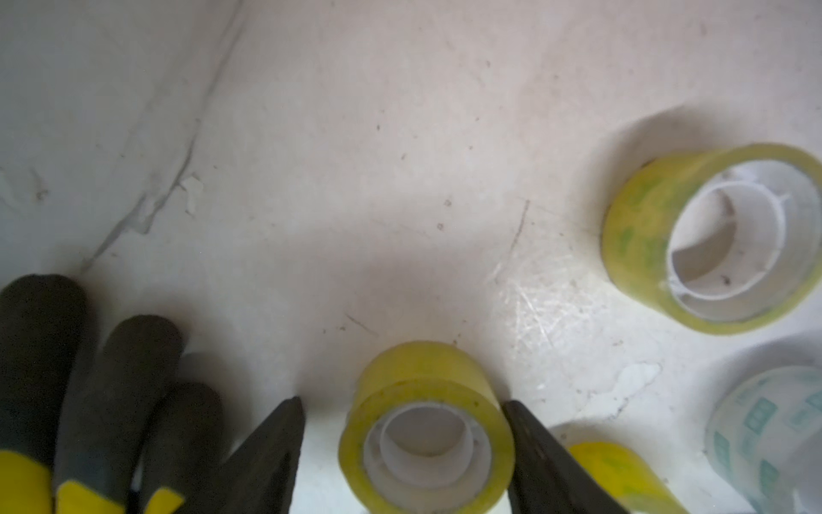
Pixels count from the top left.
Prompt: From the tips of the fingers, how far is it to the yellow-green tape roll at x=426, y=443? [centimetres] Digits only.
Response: 1.3

